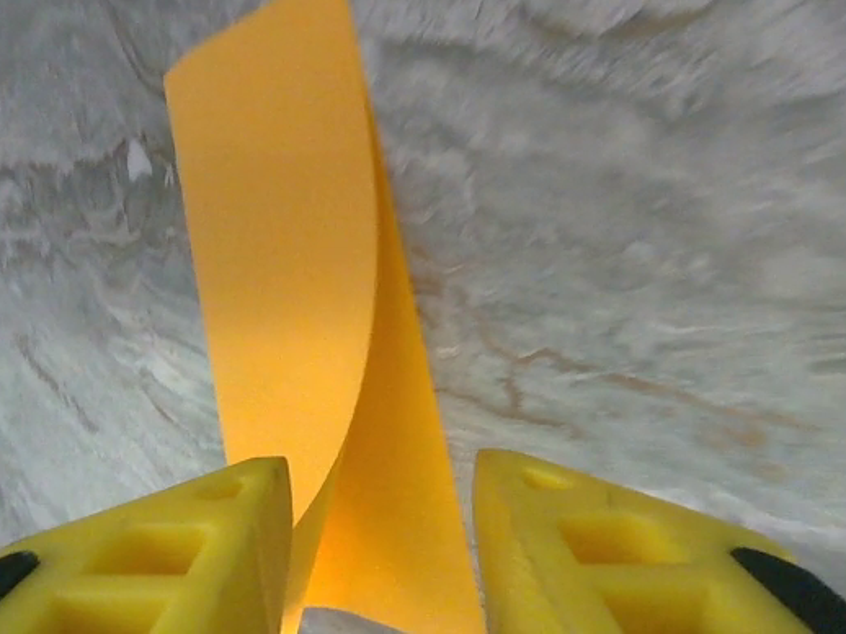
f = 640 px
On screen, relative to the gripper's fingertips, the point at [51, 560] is lower.
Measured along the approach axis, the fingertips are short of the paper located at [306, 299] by 4.3 inches.
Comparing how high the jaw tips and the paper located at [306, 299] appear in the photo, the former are lower.
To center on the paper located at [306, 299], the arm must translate left.
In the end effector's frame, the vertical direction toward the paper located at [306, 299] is down.
